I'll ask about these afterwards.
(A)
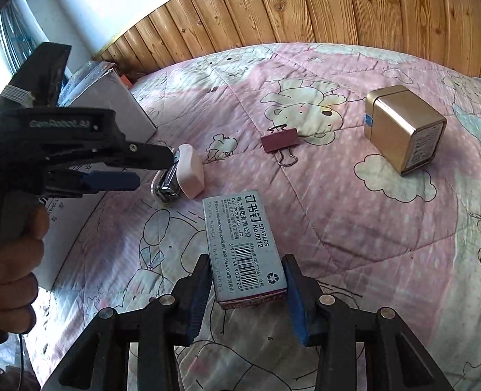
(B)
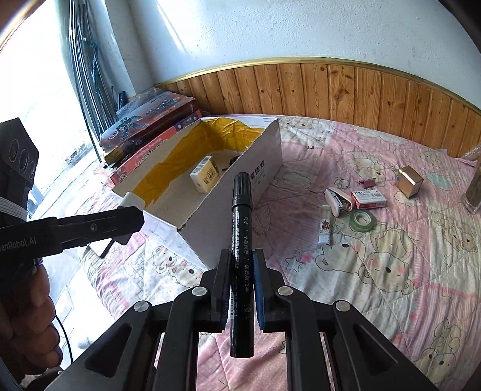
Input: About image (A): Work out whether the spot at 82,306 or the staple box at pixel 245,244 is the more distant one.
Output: spot at 82,306
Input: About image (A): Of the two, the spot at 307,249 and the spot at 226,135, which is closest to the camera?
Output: spot at 307,249
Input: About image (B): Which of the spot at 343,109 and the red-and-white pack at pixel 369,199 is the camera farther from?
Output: spot at 343,109
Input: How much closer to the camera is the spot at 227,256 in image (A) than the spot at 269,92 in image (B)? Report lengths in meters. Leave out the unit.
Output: 0.532
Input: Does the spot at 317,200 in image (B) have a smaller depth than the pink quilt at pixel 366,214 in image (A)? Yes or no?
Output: no
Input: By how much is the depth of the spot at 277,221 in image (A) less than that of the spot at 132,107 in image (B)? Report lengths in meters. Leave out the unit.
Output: 0.681
